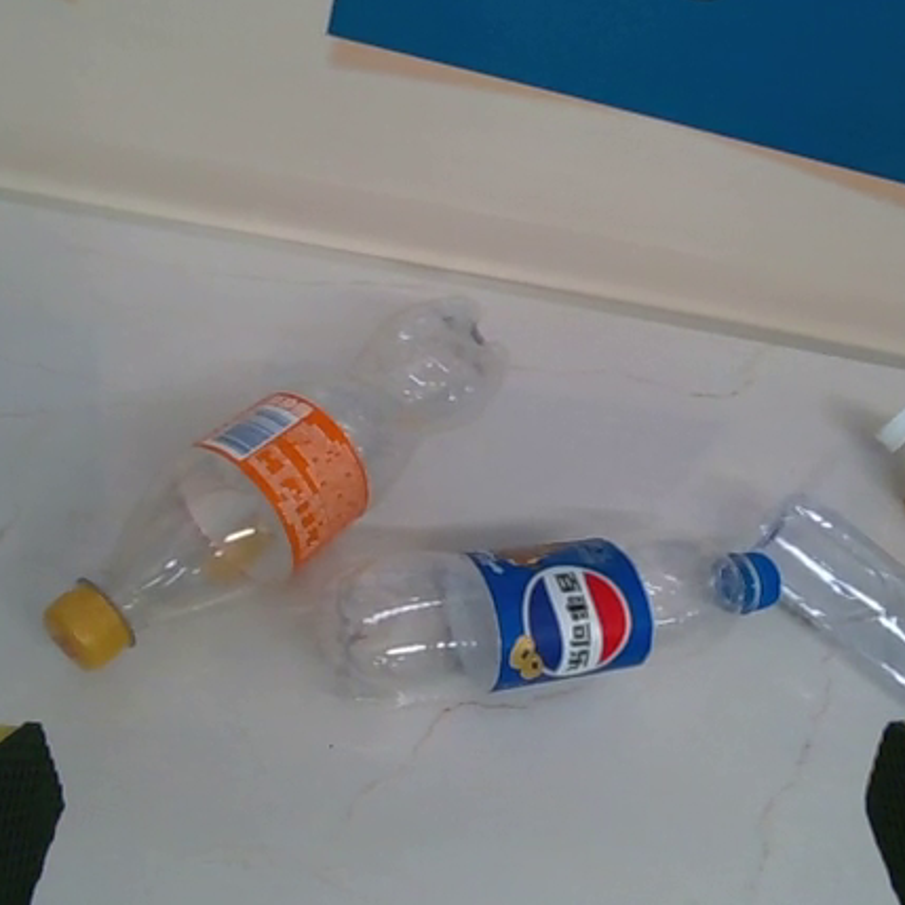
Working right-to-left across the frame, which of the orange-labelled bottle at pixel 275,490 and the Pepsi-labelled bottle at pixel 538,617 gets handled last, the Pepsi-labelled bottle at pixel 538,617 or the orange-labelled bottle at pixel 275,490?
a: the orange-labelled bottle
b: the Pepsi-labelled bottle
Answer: a
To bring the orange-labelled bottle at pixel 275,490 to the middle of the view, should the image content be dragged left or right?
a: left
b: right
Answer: b
